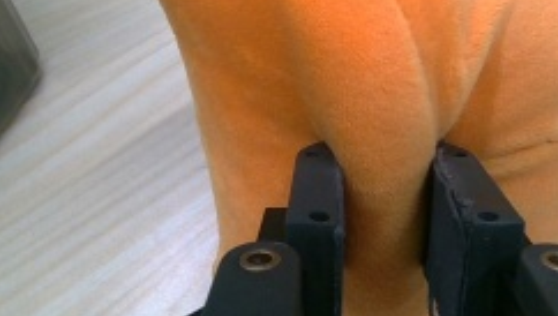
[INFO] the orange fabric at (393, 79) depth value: 7.9 cm
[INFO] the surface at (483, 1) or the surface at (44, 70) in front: the surface at (483, 1)
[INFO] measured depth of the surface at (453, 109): 8.6 cm
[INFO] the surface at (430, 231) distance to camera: 9.1 cm
